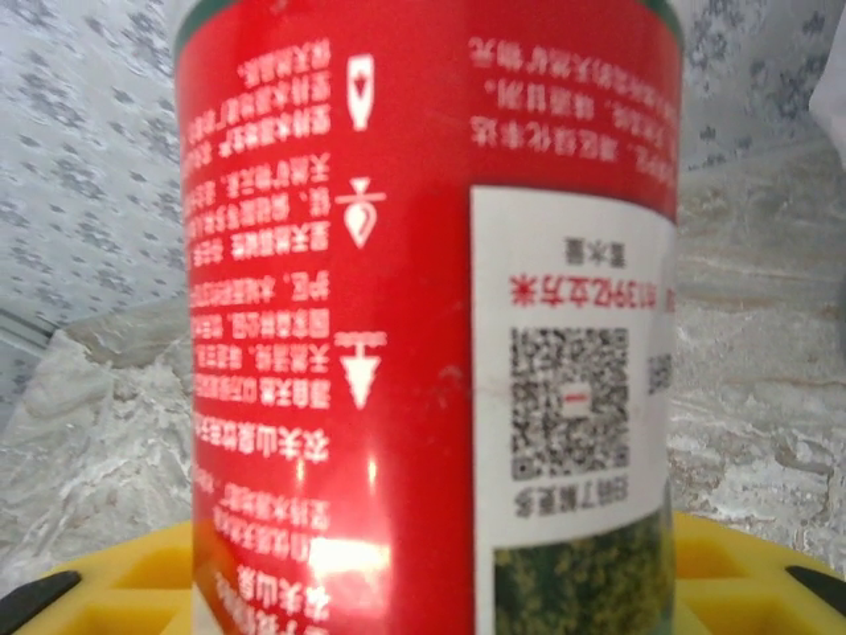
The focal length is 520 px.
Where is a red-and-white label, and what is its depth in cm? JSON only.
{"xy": [345, 125], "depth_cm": 4.7}
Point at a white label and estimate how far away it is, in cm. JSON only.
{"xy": [574, 291], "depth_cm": 4.9}
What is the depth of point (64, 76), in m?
0.381
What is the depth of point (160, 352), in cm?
55.9
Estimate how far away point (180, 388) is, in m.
0.514
